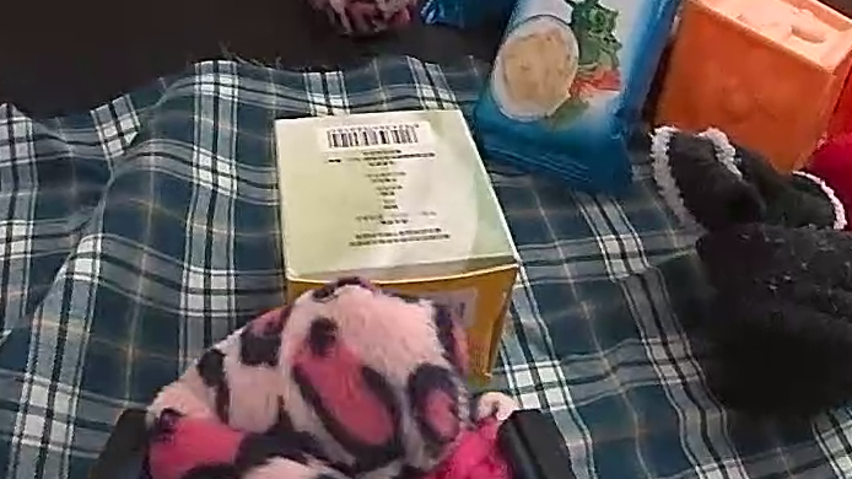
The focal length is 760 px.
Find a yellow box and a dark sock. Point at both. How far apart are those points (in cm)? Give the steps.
Yellow box: at (387, 203), depth ≈ 15.2 cm
Dark sock: at (774, 297), depth ≈ 14.6 cm
Difference across the image ≈ 8.9 cm
Depth difference = 15.2 - 14.6 = 0.6 cm
Straight-line distance = √(difference across the image² + depth difference²) = √(8.9² + 0.6²) = 8.9 cm
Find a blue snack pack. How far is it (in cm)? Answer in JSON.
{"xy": [591, 35], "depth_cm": 21.4}
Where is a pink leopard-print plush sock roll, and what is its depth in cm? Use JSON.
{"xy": [323, 471], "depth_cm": 9.7}
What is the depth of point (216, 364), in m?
0.108
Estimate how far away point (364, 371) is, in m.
0.098
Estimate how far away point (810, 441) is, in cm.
15.3
